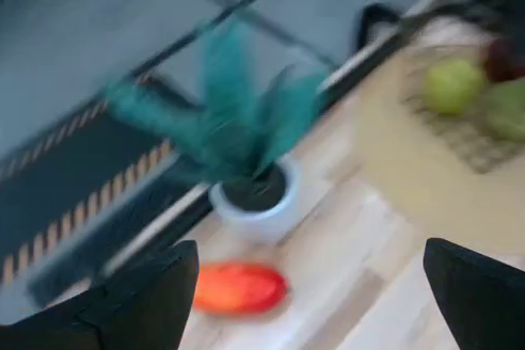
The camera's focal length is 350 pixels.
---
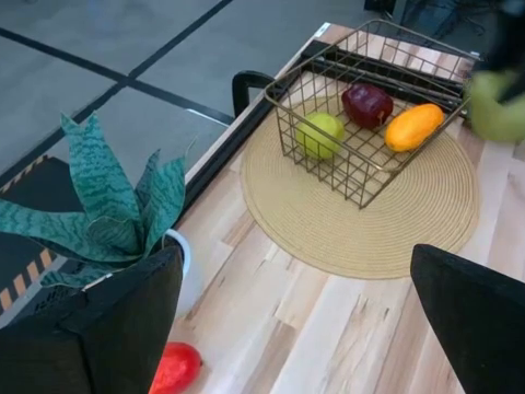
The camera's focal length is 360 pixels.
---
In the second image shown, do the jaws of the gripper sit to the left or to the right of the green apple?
left
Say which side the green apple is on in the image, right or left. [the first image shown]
right
